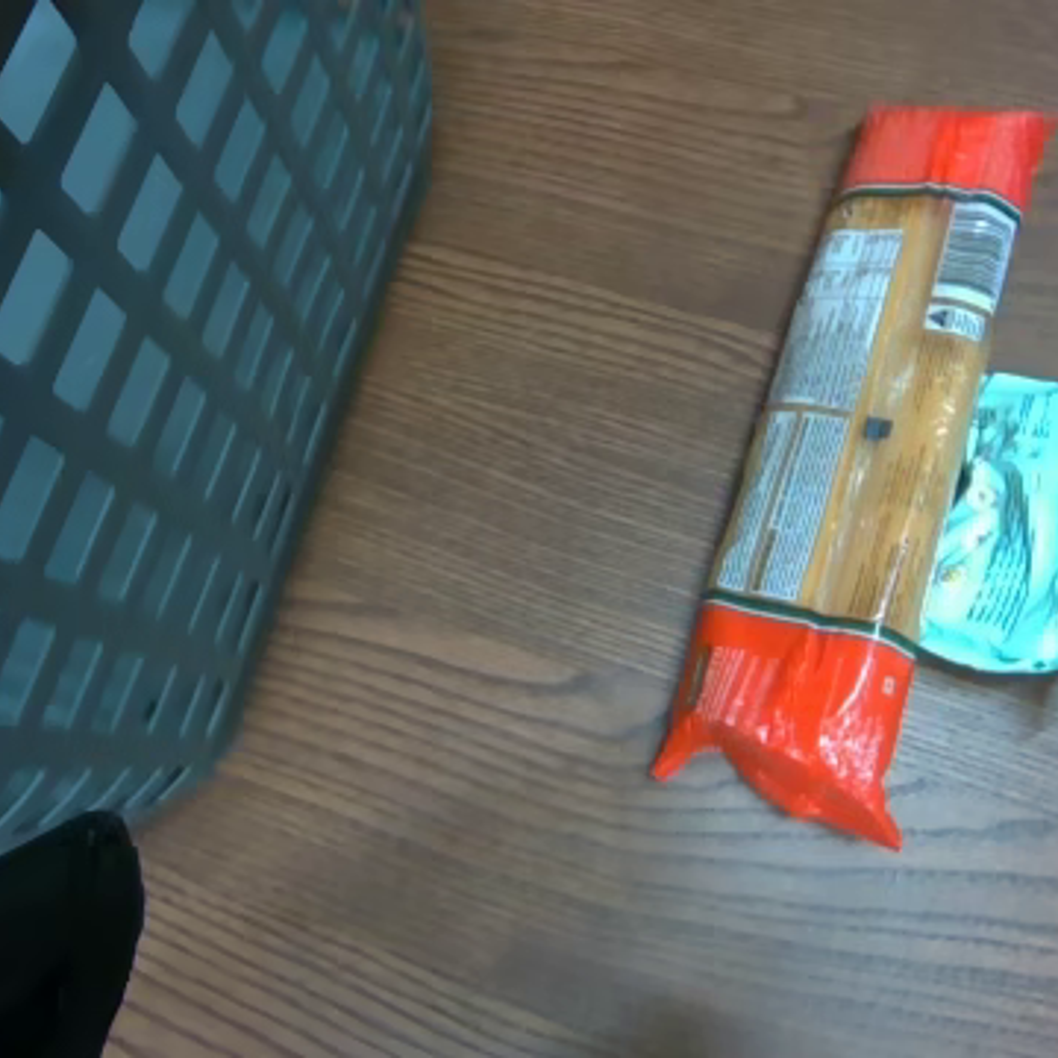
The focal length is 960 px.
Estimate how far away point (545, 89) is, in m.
0.45
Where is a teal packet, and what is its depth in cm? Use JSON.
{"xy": [1021, 606], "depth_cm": 33.9}
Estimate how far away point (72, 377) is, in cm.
20.7
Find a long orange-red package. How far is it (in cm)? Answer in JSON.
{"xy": [800, 662], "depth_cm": 33.0}
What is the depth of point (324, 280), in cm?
33.5
